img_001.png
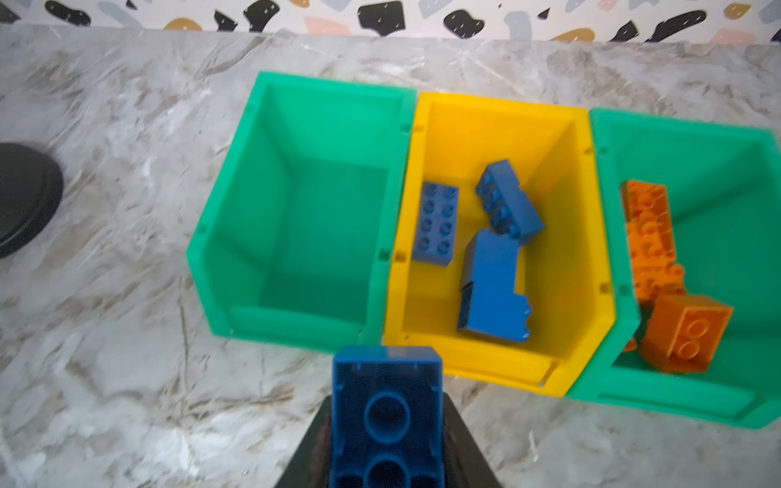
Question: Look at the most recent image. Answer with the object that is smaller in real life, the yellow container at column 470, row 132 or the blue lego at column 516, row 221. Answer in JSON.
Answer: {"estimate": "blue lego"}

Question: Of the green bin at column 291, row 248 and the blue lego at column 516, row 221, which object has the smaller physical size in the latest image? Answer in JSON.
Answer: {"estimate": "blue lego"}

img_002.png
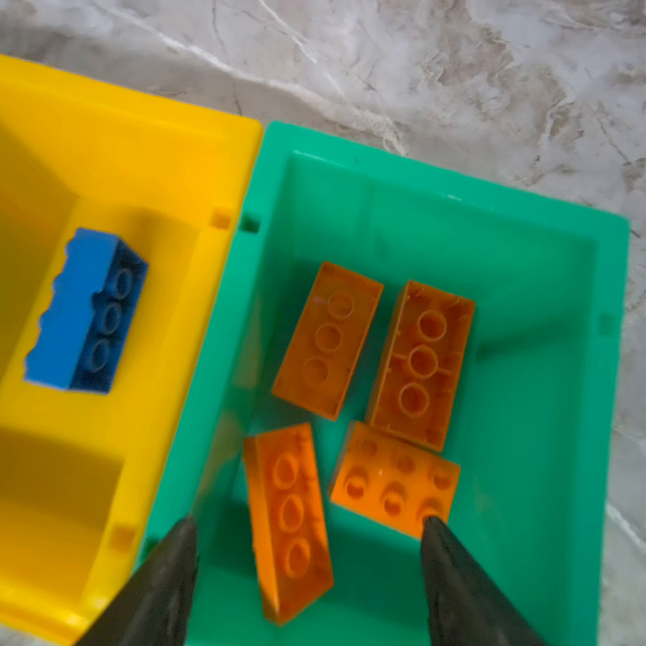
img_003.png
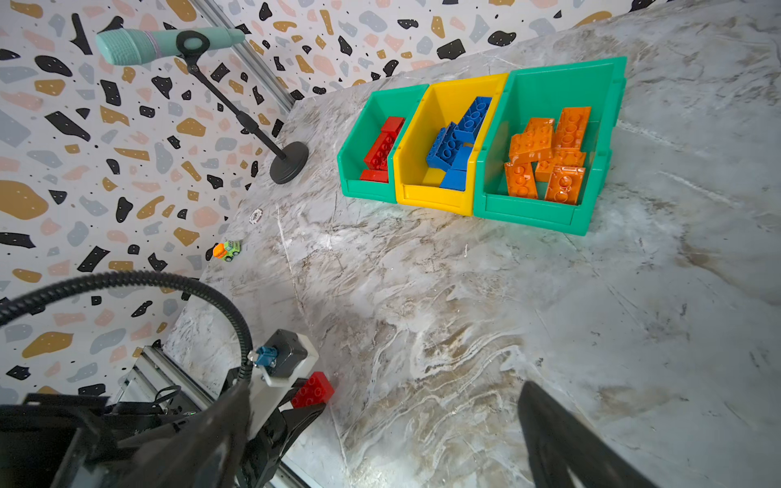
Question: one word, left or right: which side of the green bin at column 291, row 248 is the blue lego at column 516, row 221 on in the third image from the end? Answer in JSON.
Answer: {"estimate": "right"}

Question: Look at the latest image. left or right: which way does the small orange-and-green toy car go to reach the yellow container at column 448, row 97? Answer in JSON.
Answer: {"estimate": "right"}

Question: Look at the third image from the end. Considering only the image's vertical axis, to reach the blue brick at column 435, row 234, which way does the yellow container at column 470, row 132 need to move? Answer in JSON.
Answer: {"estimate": "down"}

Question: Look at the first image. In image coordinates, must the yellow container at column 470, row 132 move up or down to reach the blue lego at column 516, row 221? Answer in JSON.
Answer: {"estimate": "down"}

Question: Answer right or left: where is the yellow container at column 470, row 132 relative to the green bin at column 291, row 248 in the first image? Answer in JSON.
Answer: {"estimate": "right"}

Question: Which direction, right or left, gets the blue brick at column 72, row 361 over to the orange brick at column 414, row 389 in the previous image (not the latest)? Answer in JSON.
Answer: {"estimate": "right"}

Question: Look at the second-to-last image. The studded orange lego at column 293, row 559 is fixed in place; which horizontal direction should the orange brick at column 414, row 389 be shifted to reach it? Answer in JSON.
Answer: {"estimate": "left"}

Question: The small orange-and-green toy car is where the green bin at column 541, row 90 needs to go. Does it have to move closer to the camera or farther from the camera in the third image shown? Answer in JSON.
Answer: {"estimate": "farther"}

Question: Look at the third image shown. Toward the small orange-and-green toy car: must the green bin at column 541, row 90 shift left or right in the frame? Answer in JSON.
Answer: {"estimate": "left"}

